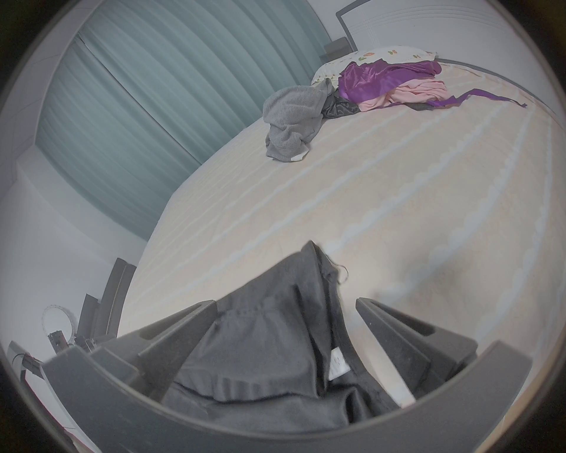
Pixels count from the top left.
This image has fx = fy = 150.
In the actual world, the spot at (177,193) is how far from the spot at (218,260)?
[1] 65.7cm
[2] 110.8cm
2

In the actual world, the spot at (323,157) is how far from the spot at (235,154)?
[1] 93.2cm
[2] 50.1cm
2

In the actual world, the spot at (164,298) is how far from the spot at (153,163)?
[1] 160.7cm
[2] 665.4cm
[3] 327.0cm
1

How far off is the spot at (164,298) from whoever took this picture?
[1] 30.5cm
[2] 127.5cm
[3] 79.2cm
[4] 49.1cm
1

